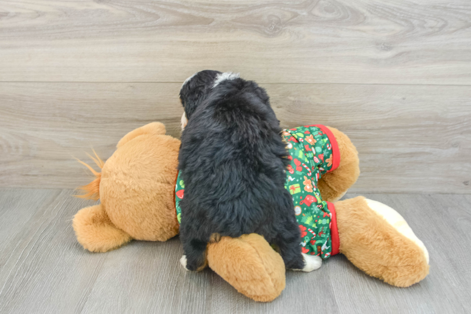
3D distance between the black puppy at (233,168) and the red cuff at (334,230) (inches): 8.1
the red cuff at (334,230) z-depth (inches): 24.4
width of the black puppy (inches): 5.7
